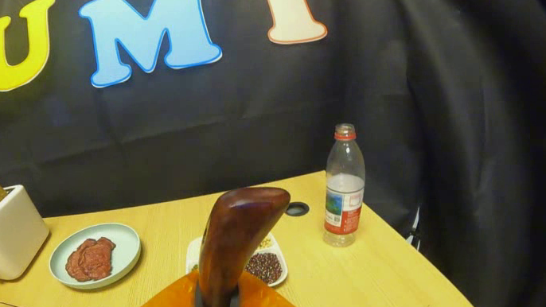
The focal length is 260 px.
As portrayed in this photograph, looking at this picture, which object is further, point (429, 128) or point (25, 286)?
point (429, 128)

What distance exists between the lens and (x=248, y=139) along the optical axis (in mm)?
671

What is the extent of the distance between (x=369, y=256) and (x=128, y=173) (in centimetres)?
61.5

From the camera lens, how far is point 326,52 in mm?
659

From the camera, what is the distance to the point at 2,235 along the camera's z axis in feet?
0.814

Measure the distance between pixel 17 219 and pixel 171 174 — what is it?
1.390 ft

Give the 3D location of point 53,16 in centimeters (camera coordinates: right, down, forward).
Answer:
(-58.2, -47.2, 41.5)

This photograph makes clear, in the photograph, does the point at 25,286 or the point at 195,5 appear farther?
the point at 195,5

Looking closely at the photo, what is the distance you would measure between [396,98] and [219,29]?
513mm

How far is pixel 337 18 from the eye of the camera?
0.639 meters

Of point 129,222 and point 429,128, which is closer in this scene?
point 129,222

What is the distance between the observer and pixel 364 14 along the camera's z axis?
1.992ft

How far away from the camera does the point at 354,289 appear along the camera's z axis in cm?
30.9

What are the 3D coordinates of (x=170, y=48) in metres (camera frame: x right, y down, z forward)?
(-0.243, -0.308, 0.556)

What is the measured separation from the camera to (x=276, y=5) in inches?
23.36

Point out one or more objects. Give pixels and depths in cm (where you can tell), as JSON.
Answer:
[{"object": "bench", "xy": [387, 293], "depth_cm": 29.0}, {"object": "clear bottle", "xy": [343, 190]}, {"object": "pale plate", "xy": [124, 258], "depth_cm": 37.5}, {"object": "spoon", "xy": [234, 234], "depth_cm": 8.3}, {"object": "white toaster", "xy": [5, 238], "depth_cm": 25.3}]

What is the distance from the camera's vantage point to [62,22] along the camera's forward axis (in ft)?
1.421

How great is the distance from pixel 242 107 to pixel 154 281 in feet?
1.634
